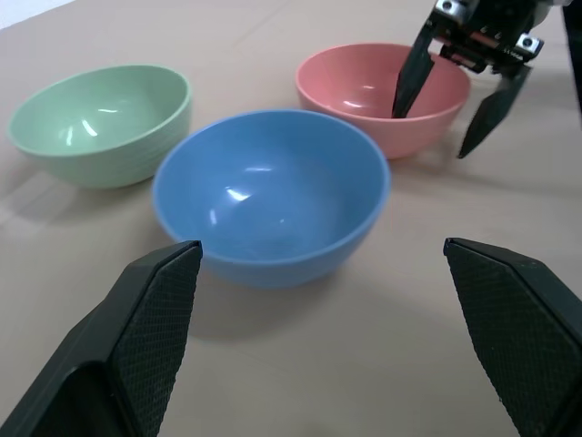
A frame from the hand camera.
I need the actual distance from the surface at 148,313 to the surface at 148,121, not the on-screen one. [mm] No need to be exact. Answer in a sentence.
A straight line from the surface at 148,313 to the surface at 148,121 would be 302 mm long.

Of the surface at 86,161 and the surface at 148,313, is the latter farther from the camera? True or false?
false

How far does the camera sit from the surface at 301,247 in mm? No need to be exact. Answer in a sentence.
The picture puts the surface at 301,247 at a depth of 229 mm.

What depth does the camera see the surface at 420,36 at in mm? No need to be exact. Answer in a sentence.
The camera sees the surface at 420,36 at a depth of 262 mm.

